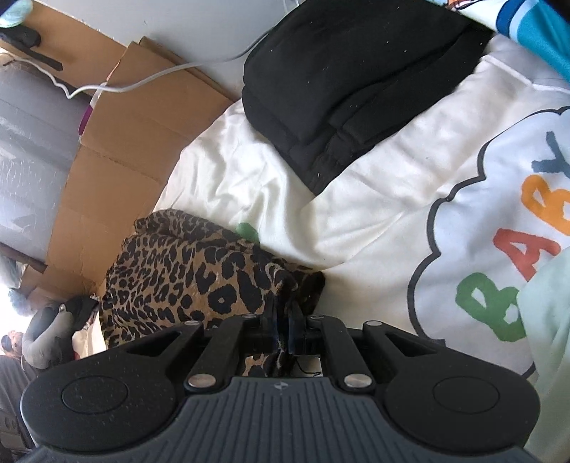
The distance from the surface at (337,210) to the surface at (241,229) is 9.1 cm.
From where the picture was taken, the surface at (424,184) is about 14.7 cm away.
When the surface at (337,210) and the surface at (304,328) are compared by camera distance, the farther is the surface at (337,210).
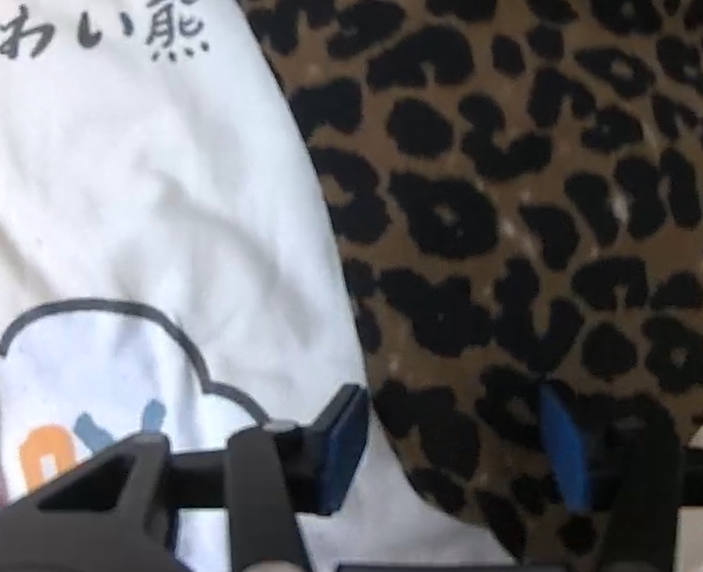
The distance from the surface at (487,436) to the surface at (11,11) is 19.9 cm.
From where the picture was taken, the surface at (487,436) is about 16.2 cm away.
